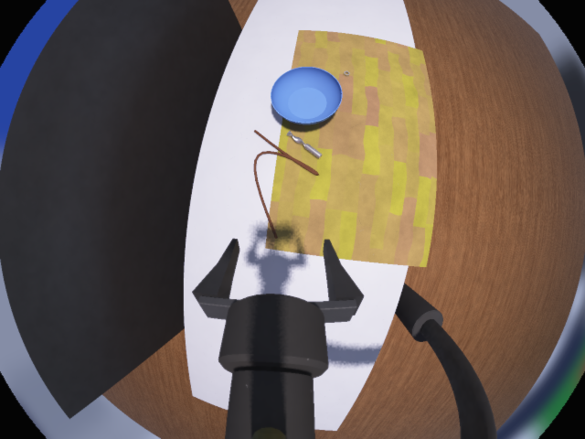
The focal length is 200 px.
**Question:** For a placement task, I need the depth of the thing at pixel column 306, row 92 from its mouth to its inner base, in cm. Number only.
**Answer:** 4.2

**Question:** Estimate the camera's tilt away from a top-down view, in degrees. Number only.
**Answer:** 7

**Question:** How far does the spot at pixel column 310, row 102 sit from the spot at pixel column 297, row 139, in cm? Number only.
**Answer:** 9.4

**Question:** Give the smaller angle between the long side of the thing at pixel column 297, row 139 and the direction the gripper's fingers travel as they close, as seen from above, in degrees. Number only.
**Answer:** 39

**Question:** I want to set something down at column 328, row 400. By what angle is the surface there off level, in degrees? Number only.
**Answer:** 0

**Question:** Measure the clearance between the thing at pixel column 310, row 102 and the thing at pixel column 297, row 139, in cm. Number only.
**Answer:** 2.3

